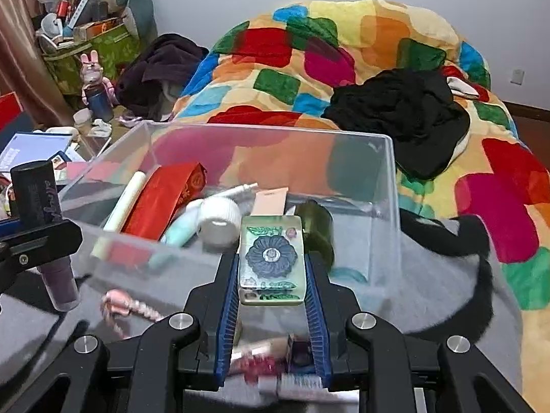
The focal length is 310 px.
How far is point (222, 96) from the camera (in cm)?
66.9
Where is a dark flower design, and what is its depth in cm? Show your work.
Location: (269, 256)
Edges: (255, 273), (287, 241)
Size in the image = √((287 - 255)² + (273 - 241)²) = 45 px
Actual size ≈ 1.8 cm
Distance = focal length × actual size / size in the image = 310 × 1.8 / 45 = 12.4 cm
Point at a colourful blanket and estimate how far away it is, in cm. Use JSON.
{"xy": [275, 70], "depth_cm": 72.3}
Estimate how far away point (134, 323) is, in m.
0.208
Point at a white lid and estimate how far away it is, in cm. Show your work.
Location: (218, 219)
Edges: (215, 246), (222, 196)
Size in the image = √((222 - 215)² + (246 - 196)²) = 50 px
Actual size ≈ 4.2 cm
Distance = focal length × actual size / size in the image = 310 × 4.2 / 50 = 26.0 cm
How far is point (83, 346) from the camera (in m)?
0.061
